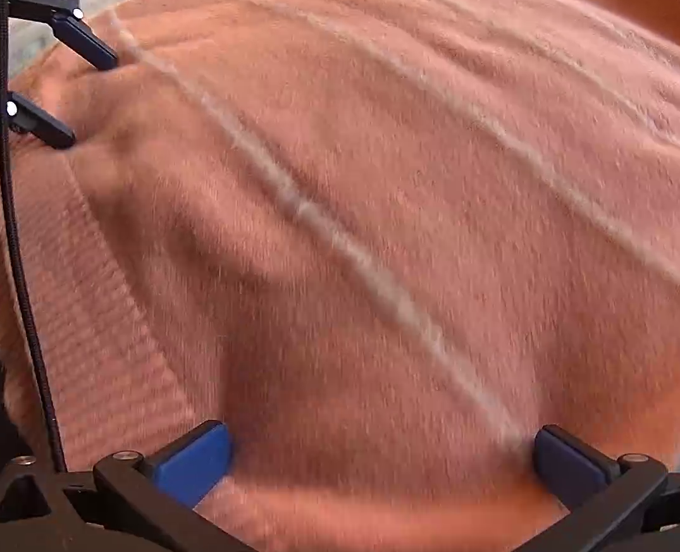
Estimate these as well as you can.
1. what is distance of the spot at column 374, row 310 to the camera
16.2 cm.
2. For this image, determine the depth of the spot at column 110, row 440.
14.7 cm.
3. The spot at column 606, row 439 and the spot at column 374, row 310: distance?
9.1 cm.
